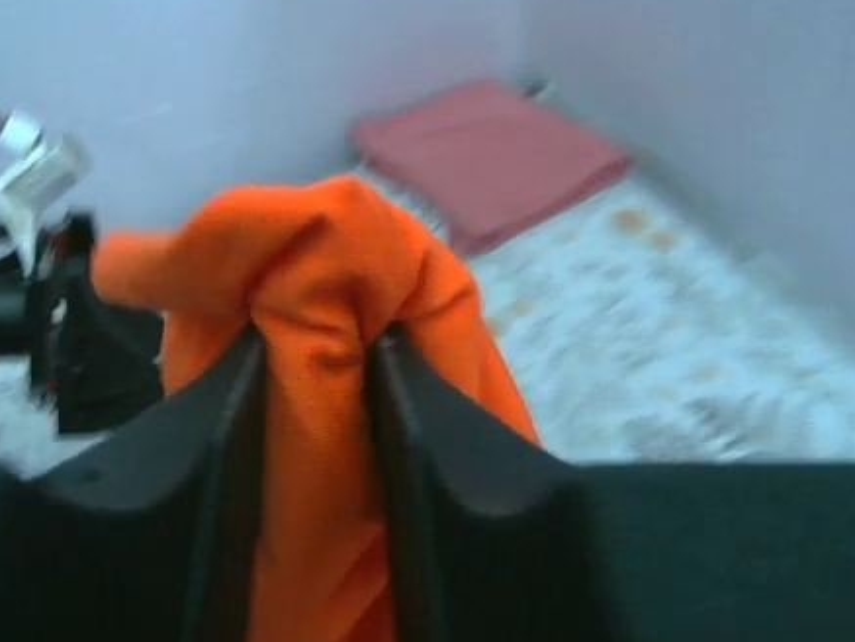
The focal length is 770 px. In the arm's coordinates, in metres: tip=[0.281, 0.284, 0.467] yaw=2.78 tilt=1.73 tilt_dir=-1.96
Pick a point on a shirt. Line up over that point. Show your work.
Shirt: pixel (314, 253)
Spot straight below the gripper: below the image
Gap right in the image ≈ 0.004 m
Gap up in the image ≈ -0.013 m (as if seen from straight overhead; perspective puts the point's pixel above the landing spot)
Image right, in the arm's axes = (cos(yaw), sin(yaw)) = (cos(2.78), sin(2.78)) = (-0.935, 0.354)
Image up, in the arm's axes = (-sin(yaw), cos(yaw)) = (-0.354, -0.935)
Move = gap right · image right + gap up · image up = 0.004 · (-0.935, 0.354) + (-0.013) · (-0.354, -0.935) = (0.001, 0.014) m
Target = tip + move = (0.281, 0.284) + (0.001, 0.014) = (0.282, 0.298) m
Length of the move = √(0.001² + 0.014²) = 0.014 m
Lined up already (within 0.02 m)? 0.014 < 0.02, so yes
